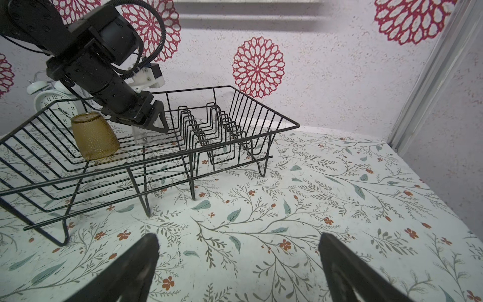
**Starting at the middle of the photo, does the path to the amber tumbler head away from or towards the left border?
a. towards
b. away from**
a

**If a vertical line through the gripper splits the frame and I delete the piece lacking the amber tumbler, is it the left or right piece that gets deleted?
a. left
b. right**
b

